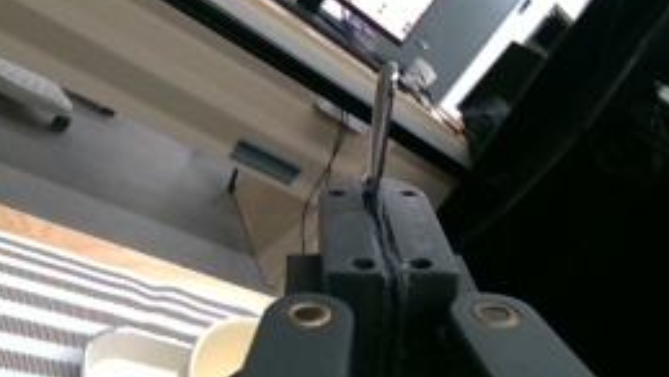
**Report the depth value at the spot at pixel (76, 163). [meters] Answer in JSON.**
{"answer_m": 1.640}

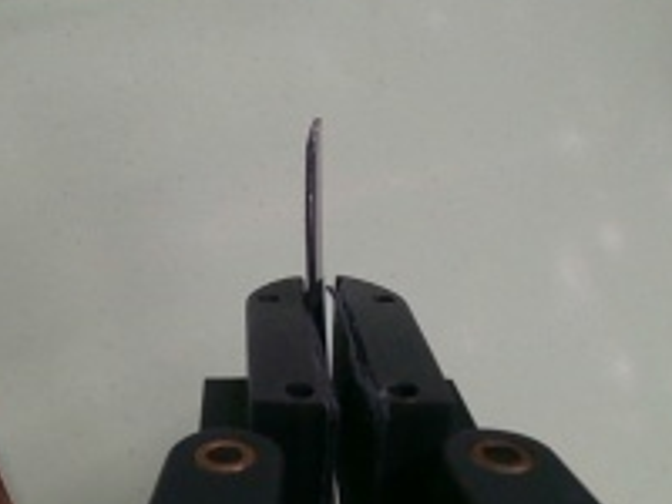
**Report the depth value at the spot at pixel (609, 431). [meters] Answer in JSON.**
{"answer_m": 0.213}

